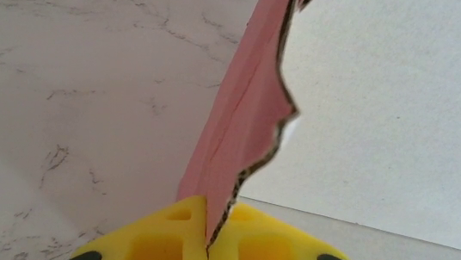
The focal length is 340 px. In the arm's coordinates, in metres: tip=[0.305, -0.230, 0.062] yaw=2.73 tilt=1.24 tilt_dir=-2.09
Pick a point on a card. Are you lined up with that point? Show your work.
Card: at (254, 102)
Spot straight below the gripper: (208, 218)
Error right in the picture ≈ -0.005 m, ignoring height (the point only appears right of the landing spot because of the viewpoint)
Error up in the picture ≈ 0.004 m
Picture right, in the arm's axes = (cos(yaw), sin(yaw)) = (cos(2.73), sin(2.73)) = (-0.916, 0.400)
Picture up, in the arm's axes = (-sin(yaw), cos(yaw)) = (-0.400, -0.916)
Move = error right * picture right + error up * picture up = -0.005 * (-0.916, 0.400) + 0.004 * (-0.400, -0.916) = (0.003, -0.006) m
Target = tip + move = (0.305, -0.230) + (0.003, -0.006) = (0.308, -0.236) m
Distance to move = sqrt(0.003^2 + (-0.006)^2) = 0.007 m
Lined up (within 0.02 m)? 0.007 < 0.02, so yes
